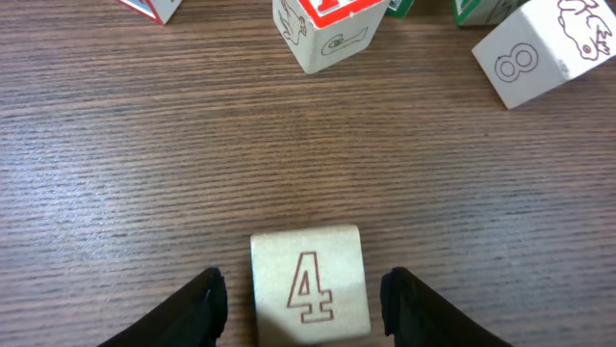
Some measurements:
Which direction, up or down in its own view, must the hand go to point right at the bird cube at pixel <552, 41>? up
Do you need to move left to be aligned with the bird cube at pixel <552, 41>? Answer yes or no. no
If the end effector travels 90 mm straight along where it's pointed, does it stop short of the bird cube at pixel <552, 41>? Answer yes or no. no
